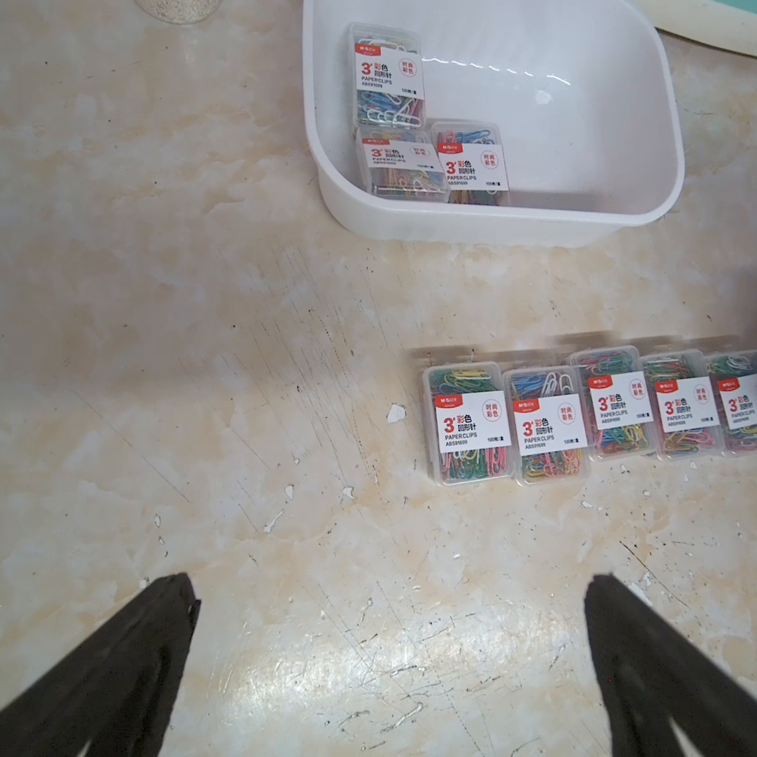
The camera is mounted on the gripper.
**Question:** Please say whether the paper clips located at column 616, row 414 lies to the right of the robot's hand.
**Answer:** yes

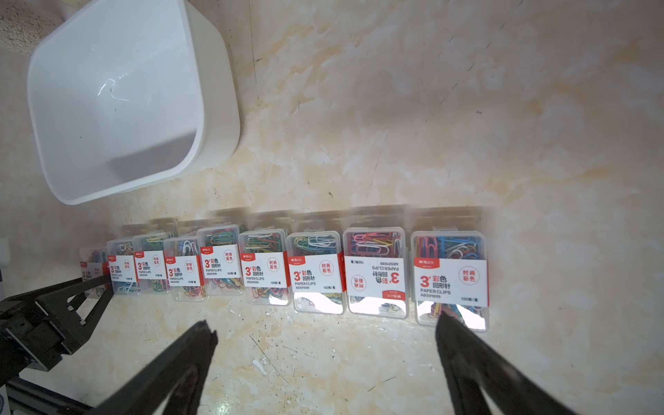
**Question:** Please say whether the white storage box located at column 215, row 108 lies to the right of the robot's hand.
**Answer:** no

